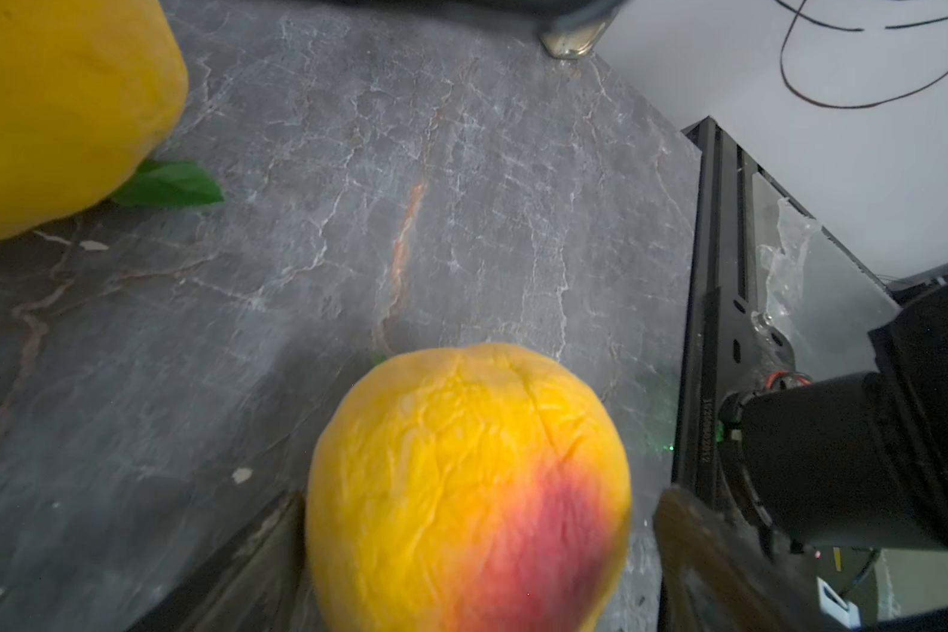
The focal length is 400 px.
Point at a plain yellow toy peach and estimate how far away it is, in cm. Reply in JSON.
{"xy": [469, 518], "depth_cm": 7.3}
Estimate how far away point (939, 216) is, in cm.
37.3
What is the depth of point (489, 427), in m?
0.081
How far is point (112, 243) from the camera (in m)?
0.121
